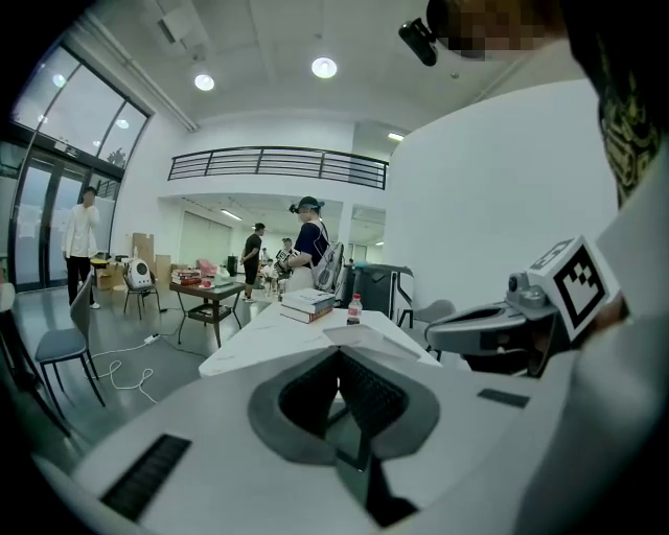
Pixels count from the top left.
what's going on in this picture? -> a gripper camera looks out over a white table in a big bright room, with a few people standing around in the background.
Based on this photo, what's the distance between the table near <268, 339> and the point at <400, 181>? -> 3.17 m
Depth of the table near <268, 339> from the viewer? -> 0.51 m
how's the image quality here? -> bright, with fisheye distortion and dark corners
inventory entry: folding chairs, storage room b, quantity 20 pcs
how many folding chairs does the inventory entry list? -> it lists 20 pcs of folding chairs.
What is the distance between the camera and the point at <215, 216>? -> 5.17 m
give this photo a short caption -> gripper view of a busy workspace
